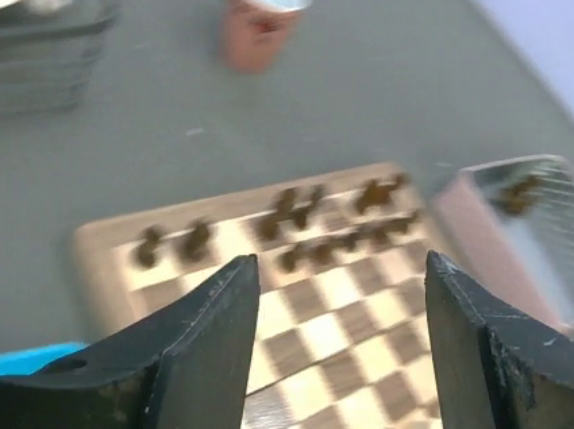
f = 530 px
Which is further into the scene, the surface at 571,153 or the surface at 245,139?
the surface at 571,153
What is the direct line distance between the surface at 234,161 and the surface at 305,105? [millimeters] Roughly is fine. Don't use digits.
one hundred eighteen millimetres
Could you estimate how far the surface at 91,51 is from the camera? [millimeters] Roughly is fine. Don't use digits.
four hundred seventy-one millimetres
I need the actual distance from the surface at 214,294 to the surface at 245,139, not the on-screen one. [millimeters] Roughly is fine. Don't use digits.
three hundred eighty millimetres
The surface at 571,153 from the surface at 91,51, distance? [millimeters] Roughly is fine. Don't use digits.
six hundred seven millimetres
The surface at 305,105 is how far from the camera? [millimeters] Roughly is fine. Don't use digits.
five hundred thirty-six millimetres
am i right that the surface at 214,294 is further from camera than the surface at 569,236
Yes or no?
no
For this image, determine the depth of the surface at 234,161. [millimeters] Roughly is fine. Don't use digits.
four hundred sixty-two millimetres
